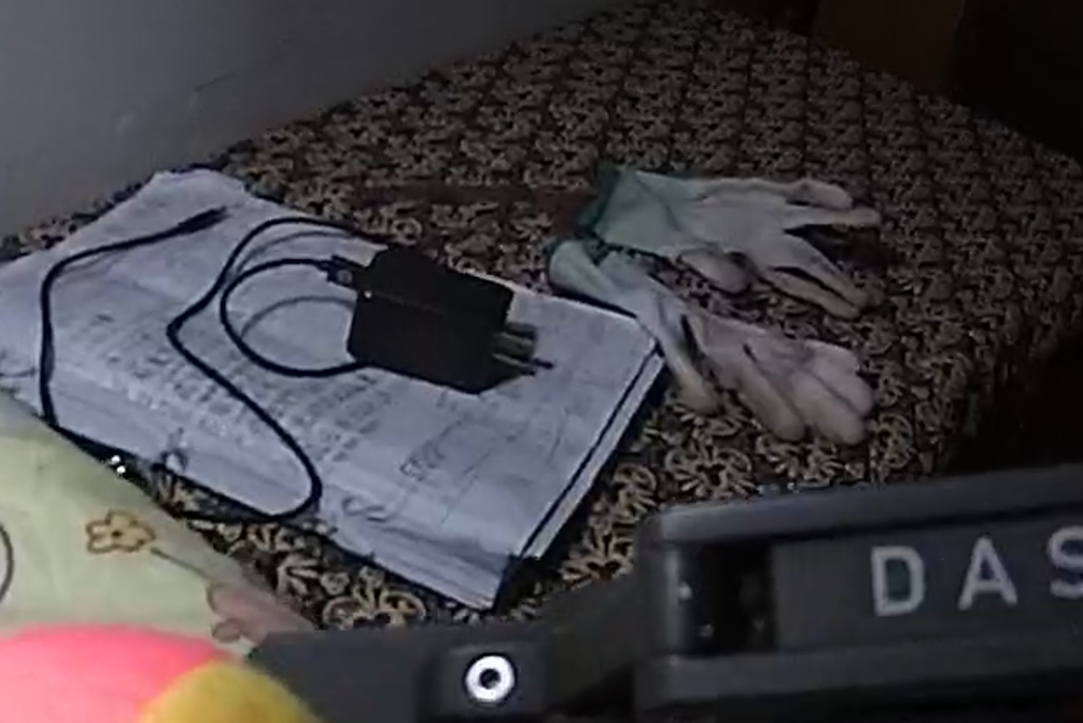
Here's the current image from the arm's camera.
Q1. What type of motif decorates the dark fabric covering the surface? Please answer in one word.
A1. Floral

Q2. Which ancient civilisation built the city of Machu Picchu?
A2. Machu Picchu was built by the Inca civilisation.

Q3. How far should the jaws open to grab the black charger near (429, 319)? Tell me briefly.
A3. The black charger near (429, 319) measures 5.2 cm across.

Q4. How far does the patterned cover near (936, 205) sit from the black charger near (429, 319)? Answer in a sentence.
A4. The real-world distance between the black charger near (429, 319) and the patterned cover near (936, 205) is approximately 42.6 cm.

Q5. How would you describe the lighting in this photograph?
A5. The scene is dimly lit, with the right side and upper right corner falling into deep shadow.

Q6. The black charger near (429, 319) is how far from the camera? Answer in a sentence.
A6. In camera coordinates, the black charger near (429, 319) has a depth of 55.5 cm.

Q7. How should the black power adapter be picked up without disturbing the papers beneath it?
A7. Grip its body and lift gently.

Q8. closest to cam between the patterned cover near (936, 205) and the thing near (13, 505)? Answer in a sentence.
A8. Looking at the patterned cover near (936, 205) and the thing near (13, 505), what sits nearer the lens is the thing near (13, 505).

